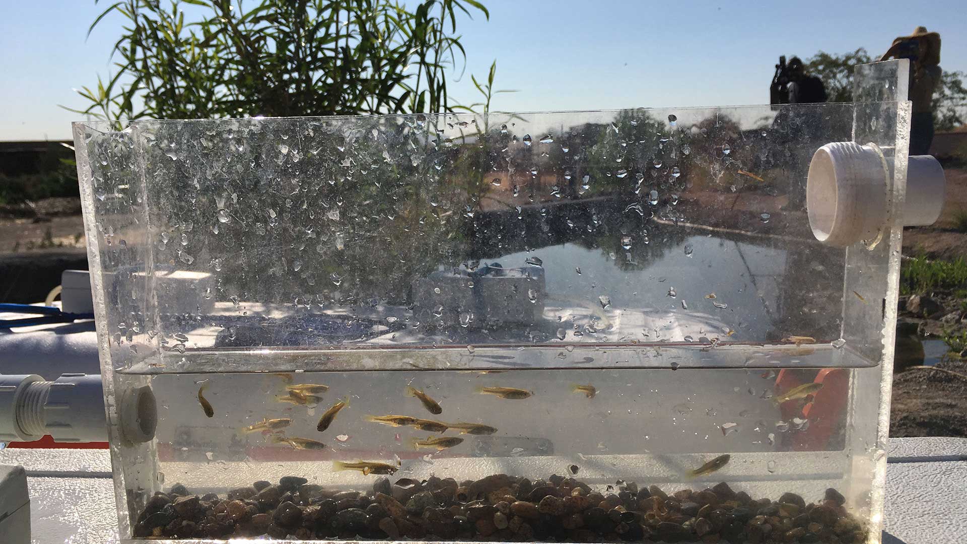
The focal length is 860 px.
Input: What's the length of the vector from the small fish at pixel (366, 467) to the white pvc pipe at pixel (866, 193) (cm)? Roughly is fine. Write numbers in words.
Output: thirty-two centimetres
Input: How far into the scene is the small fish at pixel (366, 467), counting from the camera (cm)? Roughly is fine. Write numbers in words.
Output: fifty-one centimetres
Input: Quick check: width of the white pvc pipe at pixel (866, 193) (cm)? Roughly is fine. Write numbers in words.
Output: five centimetres
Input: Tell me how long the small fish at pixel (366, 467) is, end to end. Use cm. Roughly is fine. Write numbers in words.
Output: four centimetres
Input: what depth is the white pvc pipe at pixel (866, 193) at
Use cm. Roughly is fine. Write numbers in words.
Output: forty-seven centimetres
